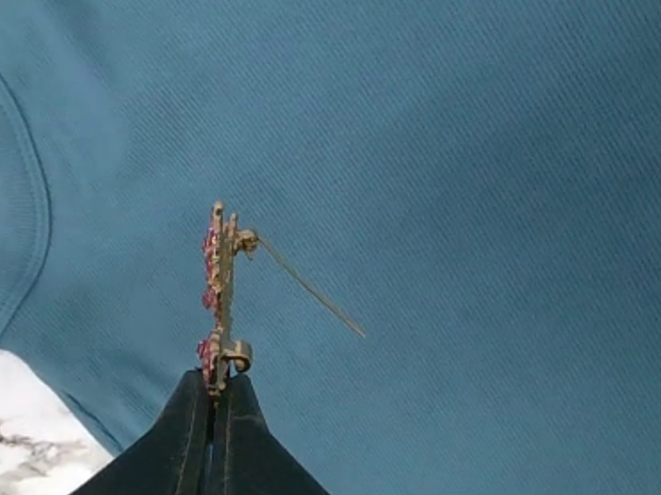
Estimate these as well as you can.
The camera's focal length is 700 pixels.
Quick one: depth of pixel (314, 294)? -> 0.242 m
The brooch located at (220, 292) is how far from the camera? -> 0.123 m
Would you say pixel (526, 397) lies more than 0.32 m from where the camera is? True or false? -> false
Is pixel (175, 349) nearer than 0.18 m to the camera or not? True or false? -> false
